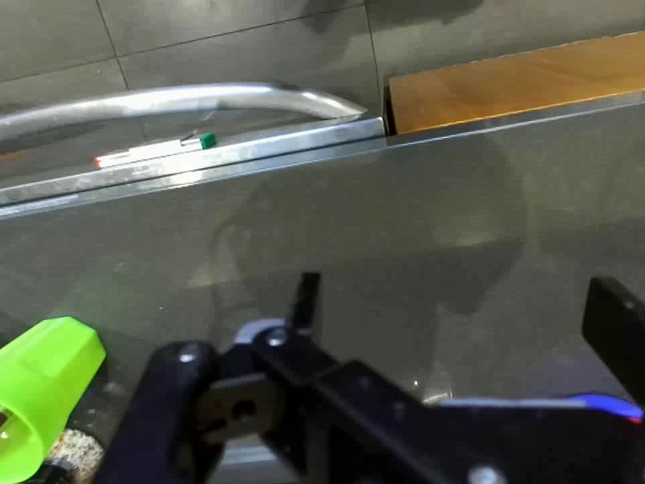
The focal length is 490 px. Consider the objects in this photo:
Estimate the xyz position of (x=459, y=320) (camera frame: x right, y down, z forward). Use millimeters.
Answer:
(125, 72, 440)

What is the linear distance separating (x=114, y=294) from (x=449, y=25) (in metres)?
0.916

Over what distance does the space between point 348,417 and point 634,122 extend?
0.367 metres

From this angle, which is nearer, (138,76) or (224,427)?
(224,427)

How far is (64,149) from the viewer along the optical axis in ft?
1.881

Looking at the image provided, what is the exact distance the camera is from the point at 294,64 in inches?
44.91

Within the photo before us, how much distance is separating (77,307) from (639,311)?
48.6cm

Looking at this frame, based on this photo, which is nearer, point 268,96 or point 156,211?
point 156,211

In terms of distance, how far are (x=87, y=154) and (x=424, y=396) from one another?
0.415 meters

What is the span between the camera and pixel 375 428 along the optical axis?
80mm

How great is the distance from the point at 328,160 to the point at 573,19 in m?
0.930

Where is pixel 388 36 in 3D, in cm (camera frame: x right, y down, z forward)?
(14.8, -45.7, 108.9)

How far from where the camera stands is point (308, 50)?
44.18 inches

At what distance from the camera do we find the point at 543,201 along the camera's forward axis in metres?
0.382

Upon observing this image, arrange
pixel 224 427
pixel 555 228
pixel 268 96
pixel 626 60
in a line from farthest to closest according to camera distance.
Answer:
pixel 626 60 → pixel 268 96 → pixel 555 228 → pixel 224 427

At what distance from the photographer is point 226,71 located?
116.5cm

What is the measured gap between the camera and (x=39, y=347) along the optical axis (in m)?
0.450

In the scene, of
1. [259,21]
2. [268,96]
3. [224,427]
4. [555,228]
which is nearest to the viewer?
[224,427]

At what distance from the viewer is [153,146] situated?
45.9 cm

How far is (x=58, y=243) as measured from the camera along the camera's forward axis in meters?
0.463

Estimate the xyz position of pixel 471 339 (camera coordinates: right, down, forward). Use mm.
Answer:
(139, 91, 447)
